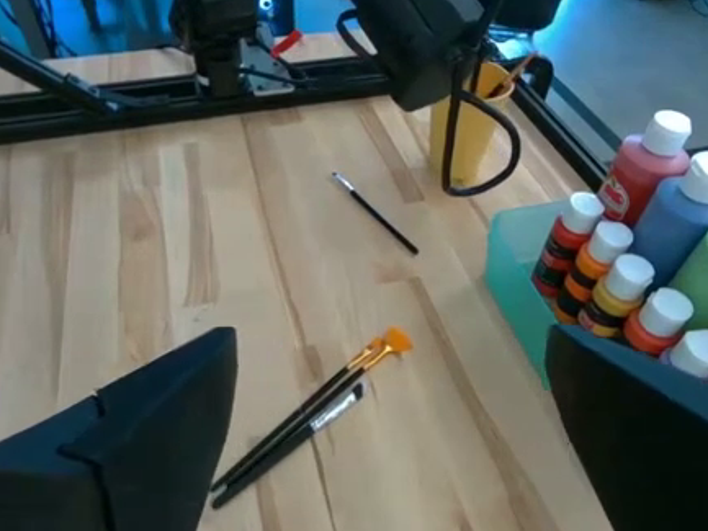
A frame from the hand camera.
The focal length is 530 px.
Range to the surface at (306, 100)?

26.2 inches.

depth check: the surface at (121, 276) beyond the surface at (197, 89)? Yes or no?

No.

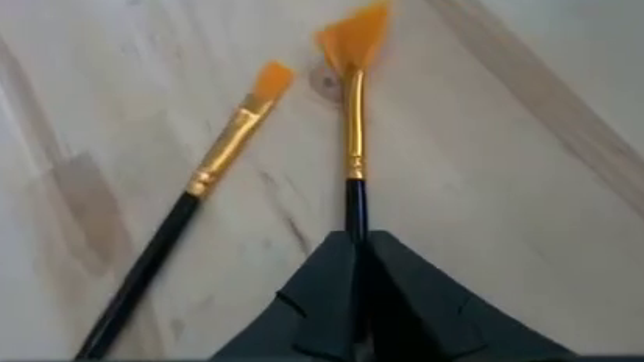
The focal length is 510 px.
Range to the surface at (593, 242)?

4.3 inches.

